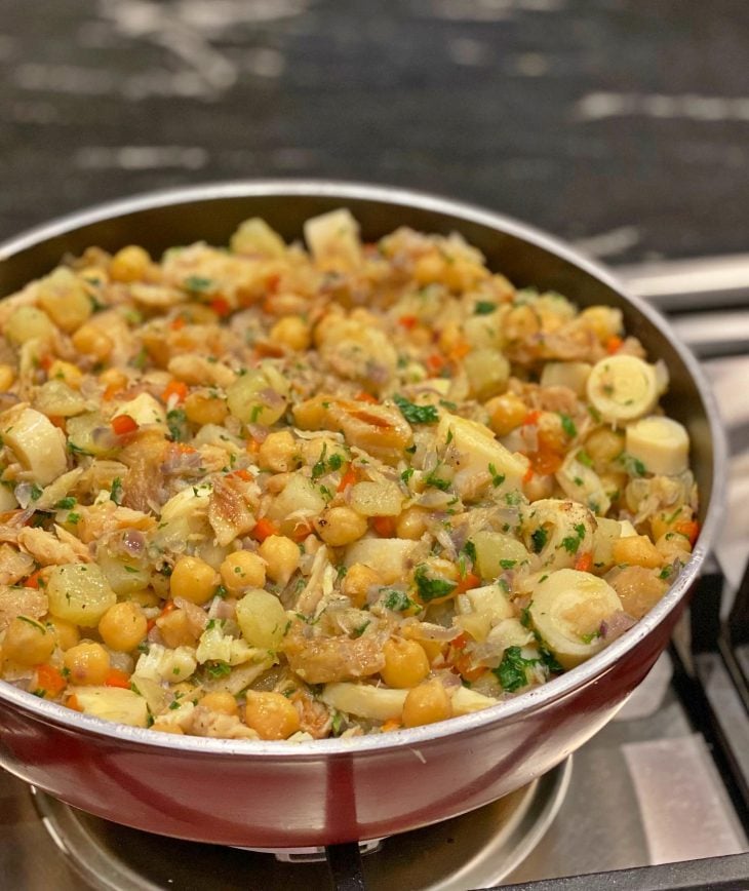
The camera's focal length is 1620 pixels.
The chickpea near (271, 715) sits 39.7 centimetres from the camera.
Of the point at (202, 456) and the point at (87, 765), nearest the camera position is the point at (87, 765).
In camera coordinates, the point at (528, 440) has a depth of 47.2 centimetres.
The distance from the camera to the point at (648, 574) is 42.5 centimetres.
The segment joining the chickpea near (271, 715) and the point at (528, 440) has a length of 12.3 centimetres.
Measured in 3D, the distance from the point at (648, 574) to the point at (202, 456) is 12.5 centimetres.
